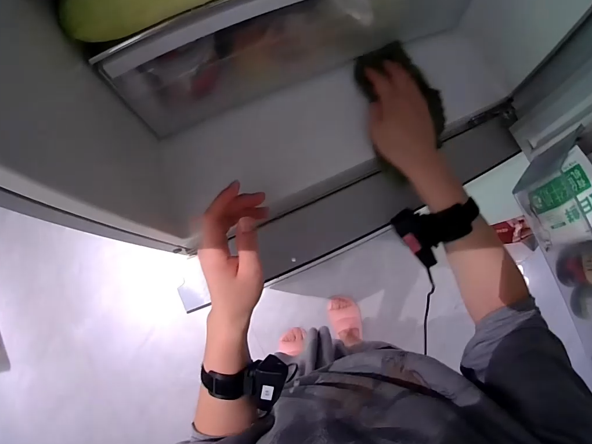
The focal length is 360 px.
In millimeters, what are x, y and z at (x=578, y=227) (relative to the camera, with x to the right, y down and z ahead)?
(290, 18, 286)

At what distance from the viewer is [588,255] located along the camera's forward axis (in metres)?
0.286

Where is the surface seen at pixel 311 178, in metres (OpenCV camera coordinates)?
(0.019, -0.052, 0.429)

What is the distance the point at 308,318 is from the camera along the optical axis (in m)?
1.305

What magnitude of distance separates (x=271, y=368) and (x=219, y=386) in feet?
0.200

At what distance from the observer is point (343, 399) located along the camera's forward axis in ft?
1.149

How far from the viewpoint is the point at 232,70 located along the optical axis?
37.7 centimetres

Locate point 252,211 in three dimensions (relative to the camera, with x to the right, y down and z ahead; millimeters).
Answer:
(-42, -10, 347)

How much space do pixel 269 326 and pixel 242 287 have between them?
1.008 meters

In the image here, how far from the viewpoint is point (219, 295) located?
0.335 m

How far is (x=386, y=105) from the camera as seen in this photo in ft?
1.238

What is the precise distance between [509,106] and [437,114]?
15.7cm

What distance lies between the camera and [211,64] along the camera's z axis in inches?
13.99

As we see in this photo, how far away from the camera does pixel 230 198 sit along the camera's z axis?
0.320m

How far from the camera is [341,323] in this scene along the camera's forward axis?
1.228m
